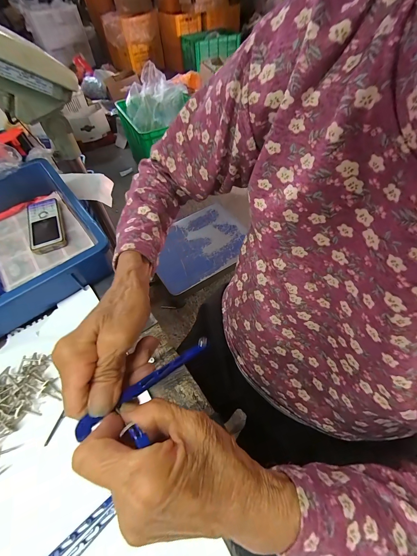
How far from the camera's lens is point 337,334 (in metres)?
0.217

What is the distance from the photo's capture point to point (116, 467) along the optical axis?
0.383ft

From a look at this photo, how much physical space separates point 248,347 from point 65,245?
0.362 m

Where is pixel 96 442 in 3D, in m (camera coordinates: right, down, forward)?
(-0.060, 0.087, 0.126)

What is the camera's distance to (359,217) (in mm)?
161

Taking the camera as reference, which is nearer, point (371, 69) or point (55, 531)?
point (371, 69)

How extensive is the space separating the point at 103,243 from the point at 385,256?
1.066ft

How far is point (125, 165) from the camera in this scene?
217.6 centimetres

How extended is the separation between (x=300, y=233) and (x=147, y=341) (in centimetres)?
15.4

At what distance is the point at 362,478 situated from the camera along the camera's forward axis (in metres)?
0.161

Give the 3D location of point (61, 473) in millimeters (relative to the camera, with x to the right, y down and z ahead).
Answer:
(-157, 209, 253)

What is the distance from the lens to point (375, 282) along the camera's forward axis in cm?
16.1

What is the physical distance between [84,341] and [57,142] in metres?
0.669

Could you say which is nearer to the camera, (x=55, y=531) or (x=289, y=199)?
(x=289, y=199)

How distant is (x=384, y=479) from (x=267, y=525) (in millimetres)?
104

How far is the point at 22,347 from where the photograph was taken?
334 millimetres

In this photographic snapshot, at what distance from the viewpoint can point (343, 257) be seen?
0.601 feet

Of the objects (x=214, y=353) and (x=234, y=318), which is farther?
(x=214, y=353)

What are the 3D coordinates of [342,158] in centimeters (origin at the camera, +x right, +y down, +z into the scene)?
(8.4, -7.5, 14.9)

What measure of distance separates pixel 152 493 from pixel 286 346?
0.192 meters

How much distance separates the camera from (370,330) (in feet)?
0.582

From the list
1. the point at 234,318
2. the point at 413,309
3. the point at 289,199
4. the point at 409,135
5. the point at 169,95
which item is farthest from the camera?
the point at 169,95

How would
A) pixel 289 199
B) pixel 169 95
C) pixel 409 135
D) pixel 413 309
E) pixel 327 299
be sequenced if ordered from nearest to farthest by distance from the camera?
pixel 409 135
pixel 413 309
pixel 289 199
pixel 327 299
pixel 169 95
